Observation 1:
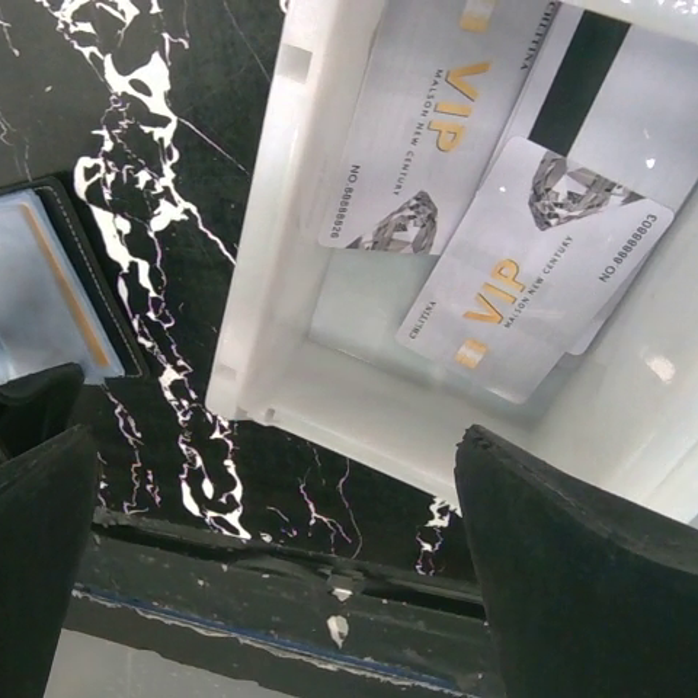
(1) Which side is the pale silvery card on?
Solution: Right
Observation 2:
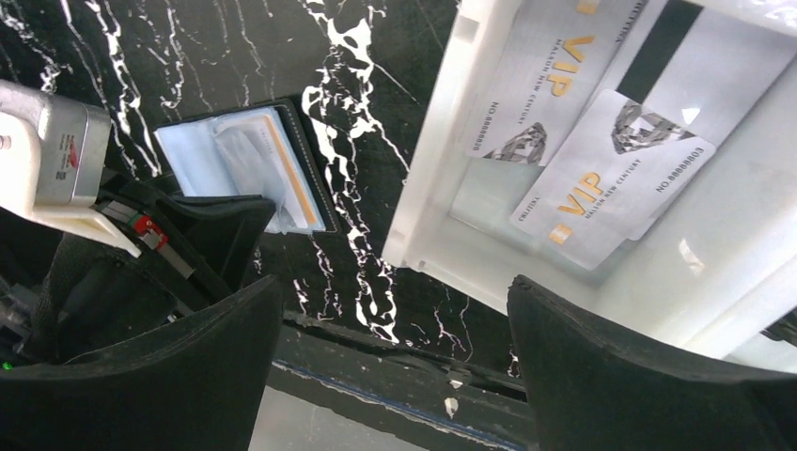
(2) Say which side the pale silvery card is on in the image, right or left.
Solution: Right
